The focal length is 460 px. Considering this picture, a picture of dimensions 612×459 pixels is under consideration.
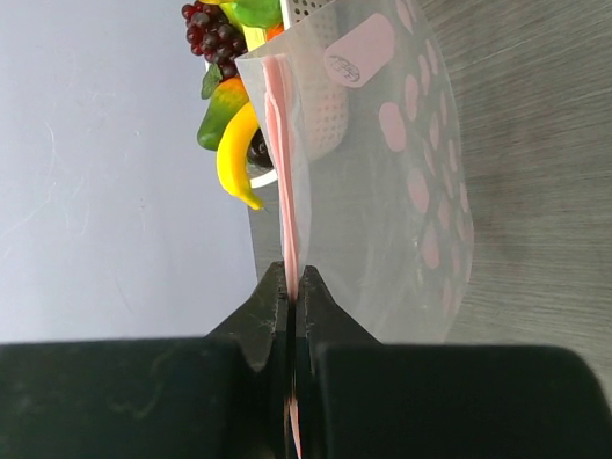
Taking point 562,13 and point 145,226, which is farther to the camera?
point 145,226

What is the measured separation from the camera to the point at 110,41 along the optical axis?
2.515 ft

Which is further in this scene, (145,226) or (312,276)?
(145,226)

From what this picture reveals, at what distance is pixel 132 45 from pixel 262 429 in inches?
33.85

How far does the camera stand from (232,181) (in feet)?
1.867

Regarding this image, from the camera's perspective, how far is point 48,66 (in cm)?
72.2

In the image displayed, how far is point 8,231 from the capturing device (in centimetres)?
70.2

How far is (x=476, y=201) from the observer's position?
1.296 ft

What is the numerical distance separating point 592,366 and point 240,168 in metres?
0.418

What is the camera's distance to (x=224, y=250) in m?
0.879

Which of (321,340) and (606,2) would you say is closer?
(321,340)

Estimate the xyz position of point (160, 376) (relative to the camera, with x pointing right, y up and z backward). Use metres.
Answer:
(-0.011, -0.011, -0.034)

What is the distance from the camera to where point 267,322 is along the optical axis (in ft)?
0.308

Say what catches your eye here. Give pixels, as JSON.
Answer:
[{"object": "strip", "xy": [285, 175]}]

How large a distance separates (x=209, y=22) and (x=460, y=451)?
2.162 feet

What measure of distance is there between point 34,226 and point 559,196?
0.733m

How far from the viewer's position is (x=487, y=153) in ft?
1.244

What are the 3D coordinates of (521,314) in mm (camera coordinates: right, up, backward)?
(177, -70, -374)
